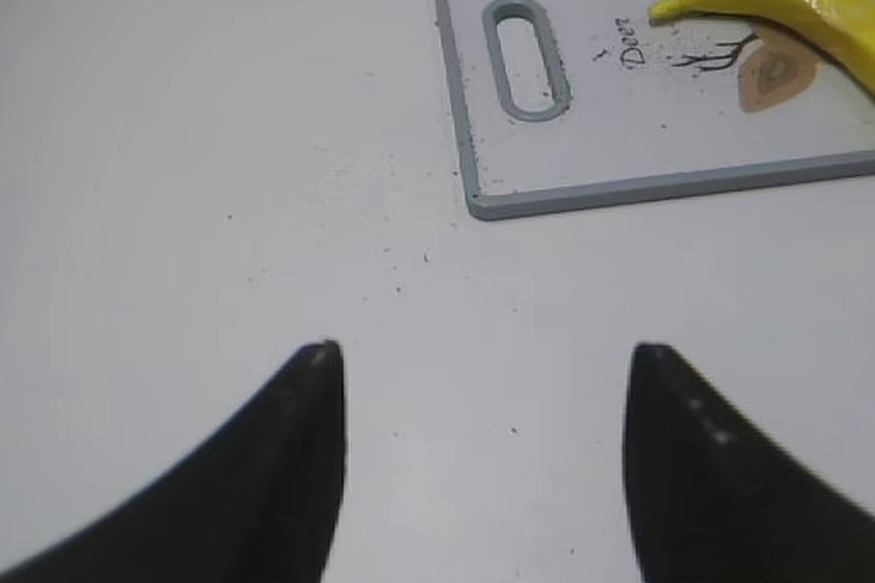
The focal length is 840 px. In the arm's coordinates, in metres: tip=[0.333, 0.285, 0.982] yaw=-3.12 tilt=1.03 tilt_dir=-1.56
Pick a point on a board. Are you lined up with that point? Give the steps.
Board: pixel (482, 158)
Spot straight below the gripper: below the image
Error right in the image ~ 0.006 m
Error up in the image ~ 0.243 m
Image right, in the arm's axes = (cos(yaw), sin(yaw)) = (cos(-3.12), sin(-3.12)) = (-1.000, -0.022)
Image up, in the arm's axes = (-sin(yaw), cos(yaw)) = (0.022, -1.000)
Move = error right * image right + error up * image up = 0.006 * (-1.000, -0.022) + 0.243 * (0.022, -1.000) = (-0.001, -0.243) m
New position = tip + move = (0.333, 0.285) + (-0.001, -0.243) = (0.332, 0.042) m
Distance to move = sqrt((-0.001)**2 + (-0.243)**2) = 0.243 m
Lined up (within 0.02 m)? 0.243 >= 0.02, so no
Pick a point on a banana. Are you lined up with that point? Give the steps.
Banana: pixel (843, 31)
Spot straight below the gripper: below the image
Error right in the image ~ 0.204 m
Error up in the image ~ 0.307 m
Image right, in the arm's axes = (cos(yaw), sin(yaw)) = (cos(-3.12), sin(-3.12)) = (-1.000, -0.022)
Image up, in the arm's axes = (-sin(yaw), cos(yaw)) = (0.022, -1.000)
Move = error right * image right + error up * image up = 0.204 * (-1.000, -0.022) + 0.307 * (0.022, -1.000) = (-0.197, -0.311) m
New position = tip + move = (0.333, 0.285) + (-0.197, -0.311) = (0.136, -0.026) m
Distance to move = sqrt((-0.197)**2 + (-0.311)**2) = 0.368 m
Lined up (within 0.02 m)? 0.368 >= 0.02, so no
